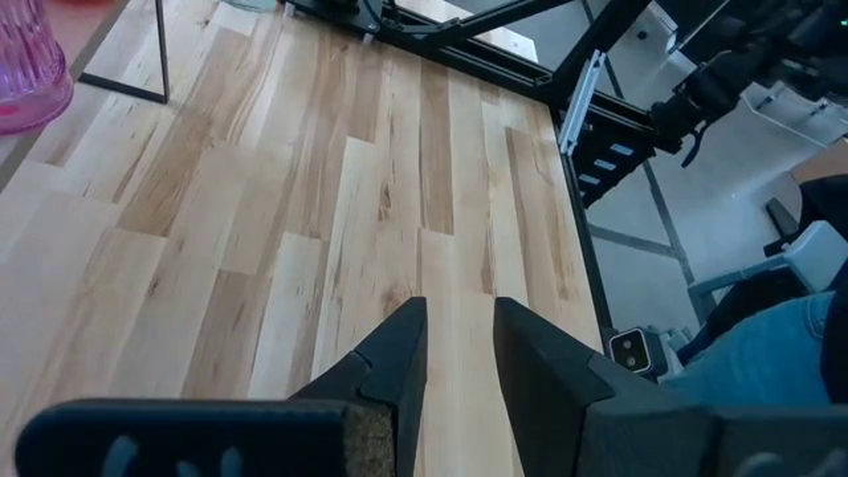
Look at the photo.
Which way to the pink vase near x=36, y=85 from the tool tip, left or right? left
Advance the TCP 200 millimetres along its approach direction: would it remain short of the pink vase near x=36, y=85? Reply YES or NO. NO
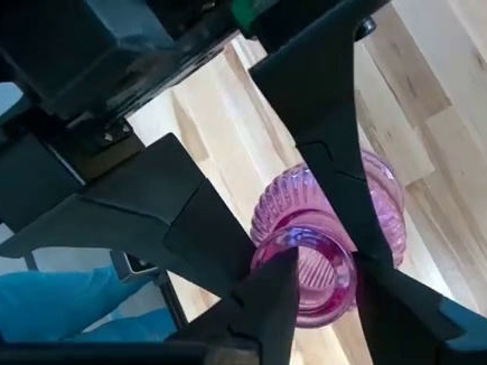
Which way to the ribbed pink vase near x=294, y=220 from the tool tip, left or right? left
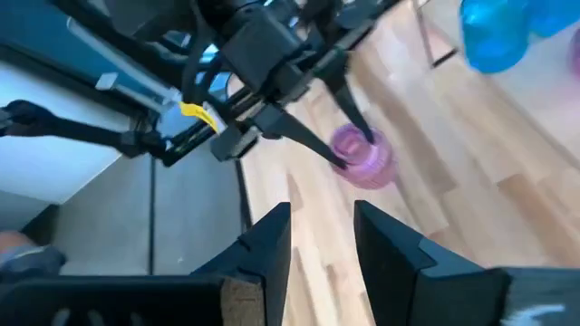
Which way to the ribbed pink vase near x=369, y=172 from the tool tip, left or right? right
